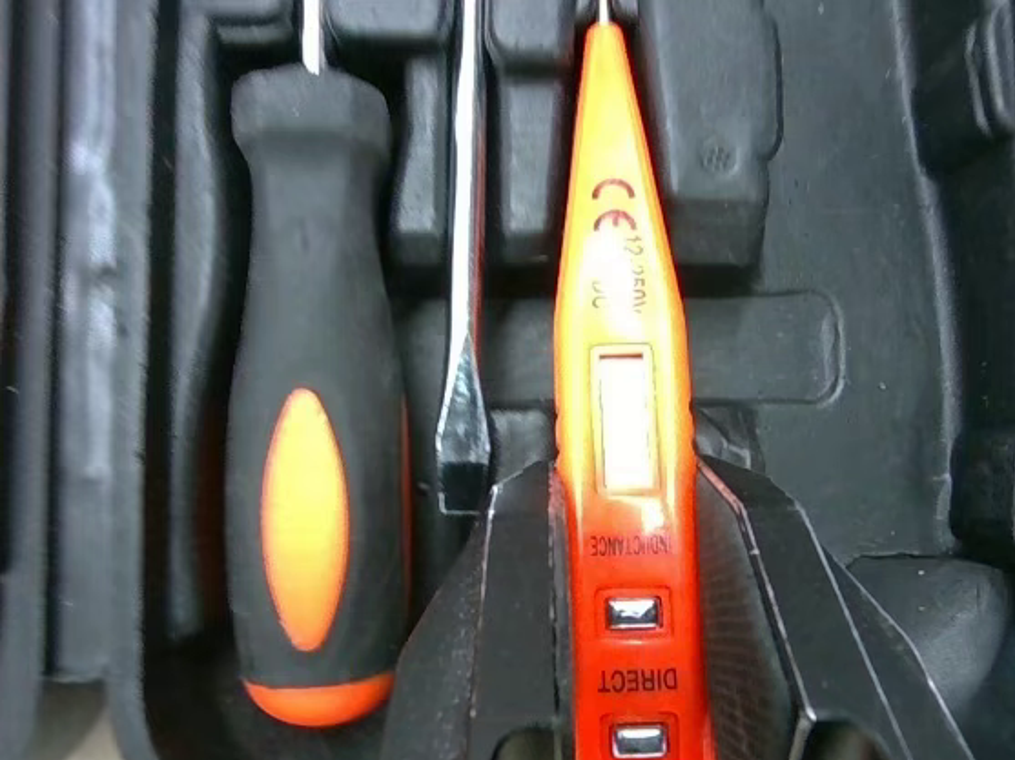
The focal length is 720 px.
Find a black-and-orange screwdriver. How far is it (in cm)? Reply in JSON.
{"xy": [308, 474], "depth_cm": 9.5}
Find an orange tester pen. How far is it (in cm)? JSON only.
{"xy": [624, 392], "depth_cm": 9.2}
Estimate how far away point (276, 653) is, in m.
0.09
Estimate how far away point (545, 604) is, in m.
0.07
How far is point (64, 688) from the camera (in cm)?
9.9
